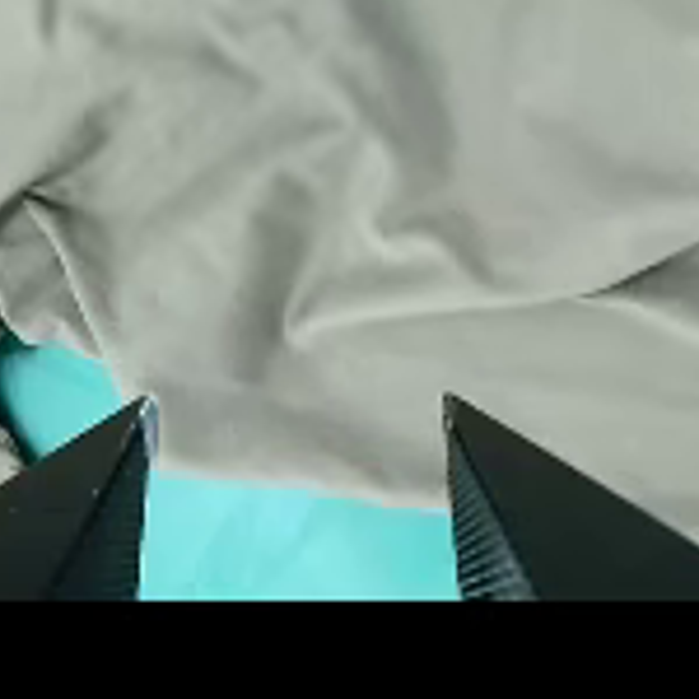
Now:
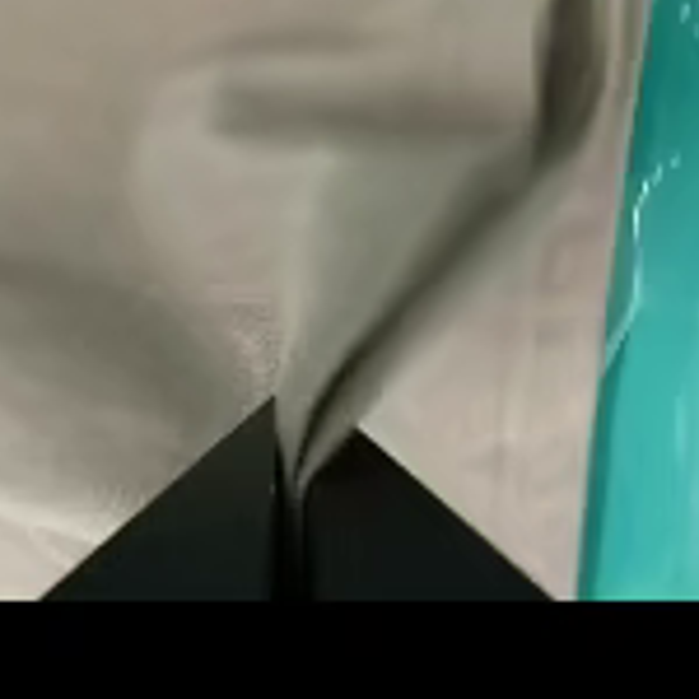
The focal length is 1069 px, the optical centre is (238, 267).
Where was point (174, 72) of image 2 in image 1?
out of view
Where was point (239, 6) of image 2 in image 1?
out of view
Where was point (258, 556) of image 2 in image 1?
on the gripper
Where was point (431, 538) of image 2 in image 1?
on the gripper
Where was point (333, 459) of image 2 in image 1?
on the gripper
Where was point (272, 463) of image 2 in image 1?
on the gripper
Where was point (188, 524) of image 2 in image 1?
on the gripper
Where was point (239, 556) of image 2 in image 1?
on the gripper
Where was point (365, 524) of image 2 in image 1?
on the gripper
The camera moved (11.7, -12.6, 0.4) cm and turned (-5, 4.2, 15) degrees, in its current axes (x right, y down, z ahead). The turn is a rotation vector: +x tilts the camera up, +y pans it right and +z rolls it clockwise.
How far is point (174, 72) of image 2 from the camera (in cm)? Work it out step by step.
Match in image 1: out of view, so can't triangulate
Depth ≈ 24.7 cm
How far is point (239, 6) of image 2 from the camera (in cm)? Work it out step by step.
Match in image 1: out of view, so can't triangulate
Depth ≈ 23.9 cm
